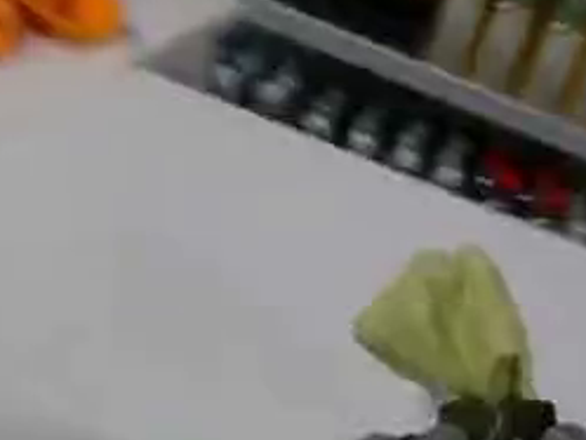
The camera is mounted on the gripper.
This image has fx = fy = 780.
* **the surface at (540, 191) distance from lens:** 115 cm
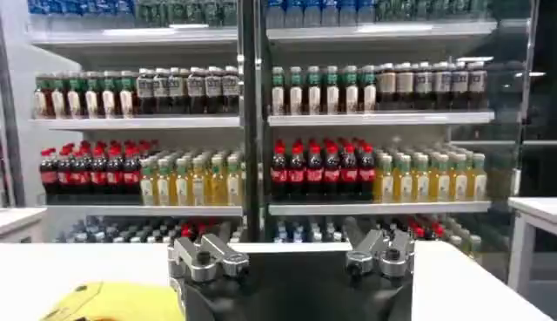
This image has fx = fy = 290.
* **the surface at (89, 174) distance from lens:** 121 cm
